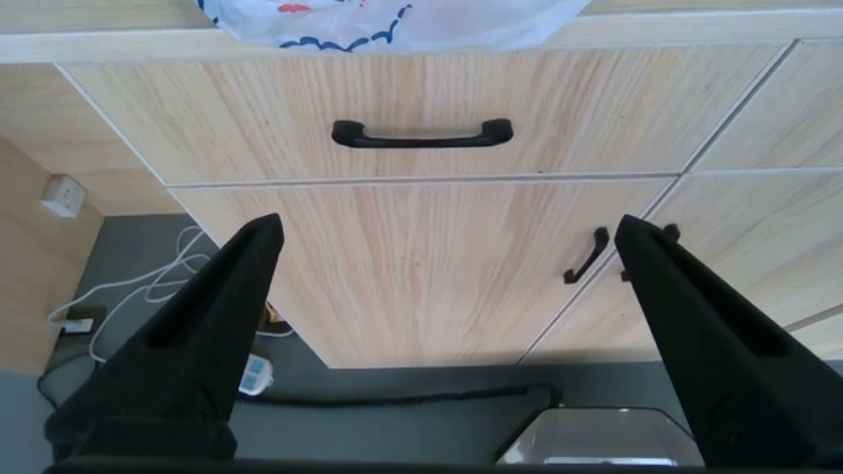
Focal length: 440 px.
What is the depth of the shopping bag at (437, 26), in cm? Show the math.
True span ≈ 16.7 cm
Endpoints: (217, 26), (561, 26)
Span in the image = 561 − 217 = 344 px
Distance from the camera = focal length × true span ÷ span in the image = 440 × 16.7 ÷ 344 = 21.4 cm
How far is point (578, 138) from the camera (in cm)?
33.2
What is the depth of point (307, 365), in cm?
103.4
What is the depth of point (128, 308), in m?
1.083
